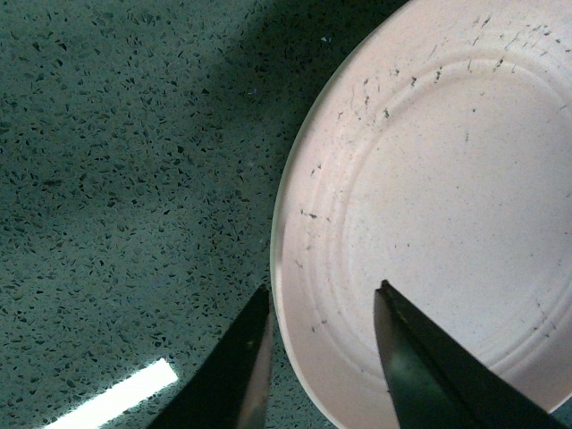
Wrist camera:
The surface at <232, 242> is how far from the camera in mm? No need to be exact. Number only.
153
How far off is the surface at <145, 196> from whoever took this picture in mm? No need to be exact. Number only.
139
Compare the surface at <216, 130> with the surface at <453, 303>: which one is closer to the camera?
surface at <216, 130>
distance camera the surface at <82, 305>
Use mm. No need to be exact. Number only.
139
